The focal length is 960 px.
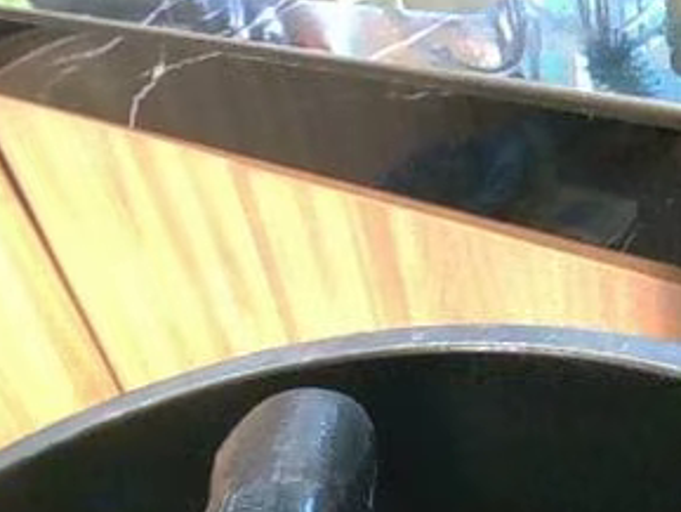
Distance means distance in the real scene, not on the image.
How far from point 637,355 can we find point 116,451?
0.108 m

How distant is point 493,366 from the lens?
0.185 m

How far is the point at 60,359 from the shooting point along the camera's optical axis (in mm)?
1337

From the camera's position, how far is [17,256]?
125.6cm

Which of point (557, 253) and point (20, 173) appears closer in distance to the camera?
point (557, 253)

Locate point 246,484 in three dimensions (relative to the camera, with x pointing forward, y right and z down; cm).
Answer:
(7.6, -0.7, 1.8)

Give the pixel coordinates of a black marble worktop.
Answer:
(472, 41)

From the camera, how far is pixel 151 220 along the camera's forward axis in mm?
966

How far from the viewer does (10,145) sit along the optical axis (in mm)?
1110

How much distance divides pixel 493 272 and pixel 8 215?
2.585 feet

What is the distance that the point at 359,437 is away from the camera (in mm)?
91

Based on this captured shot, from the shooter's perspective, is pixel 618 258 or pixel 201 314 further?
pixel 201 314

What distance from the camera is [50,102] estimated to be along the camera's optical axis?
0.987m

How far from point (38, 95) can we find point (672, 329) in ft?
2.296

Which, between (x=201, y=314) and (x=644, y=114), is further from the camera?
(x=201, y=314)

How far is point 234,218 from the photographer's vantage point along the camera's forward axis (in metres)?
0.863

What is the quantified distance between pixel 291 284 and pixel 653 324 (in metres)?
0.383

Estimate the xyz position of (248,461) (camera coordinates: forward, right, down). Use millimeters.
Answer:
(80, -8, 17)
